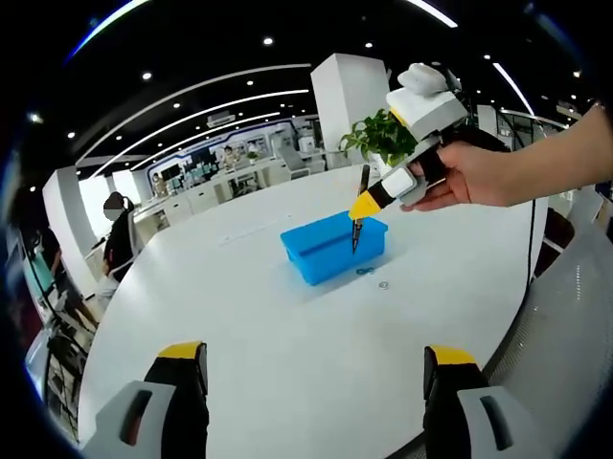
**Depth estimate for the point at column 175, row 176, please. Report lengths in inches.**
Maybe 147.7 inches.

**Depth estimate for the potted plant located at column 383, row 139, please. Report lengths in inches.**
Maybe 24.5 inches.

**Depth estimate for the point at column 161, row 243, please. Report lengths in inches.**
Maybe 27.2 inches.

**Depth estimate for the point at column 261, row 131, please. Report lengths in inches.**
Maybe 187.5 inches.

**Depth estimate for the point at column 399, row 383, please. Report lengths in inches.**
Maybe 6.3 inches.

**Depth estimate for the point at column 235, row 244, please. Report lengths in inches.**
Maybe 20.3 inches.

